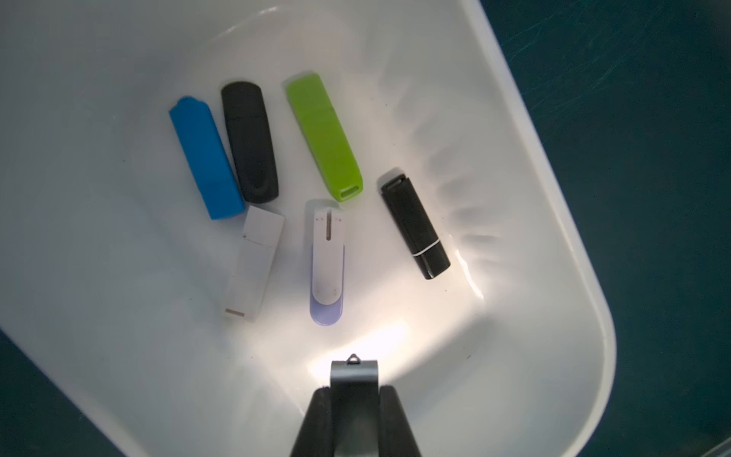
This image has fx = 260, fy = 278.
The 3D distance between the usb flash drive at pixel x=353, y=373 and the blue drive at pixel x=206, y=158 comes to 11 cm.
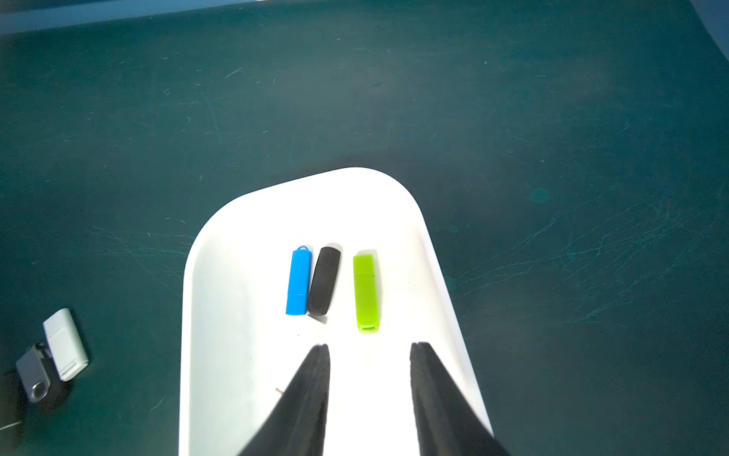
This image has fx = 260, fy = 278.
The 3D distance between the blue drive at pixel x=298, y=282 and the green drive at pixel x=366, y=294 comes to 6 cm.
